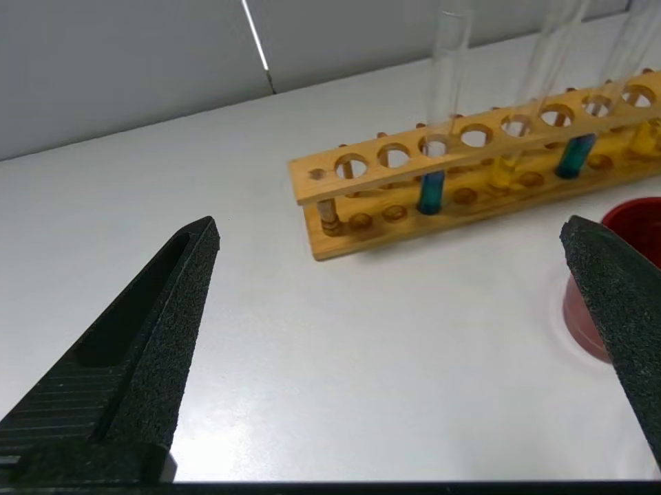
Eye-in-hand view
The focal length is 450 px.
(1) i need the depth for the surface at <487, 238>
A rough figure will do.
Solution: Approx. 355mm.
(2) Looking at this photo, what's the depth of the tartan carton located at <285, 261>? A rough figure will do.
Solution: I can't find the tartan carton in this picture.
(3) Distance, the surface at <316, 453> to the surface at <553, 352>? A rough figure will do.
Solution: Approx. 177mm.
(4) Is a blue tube visible?
Solution: Yes.
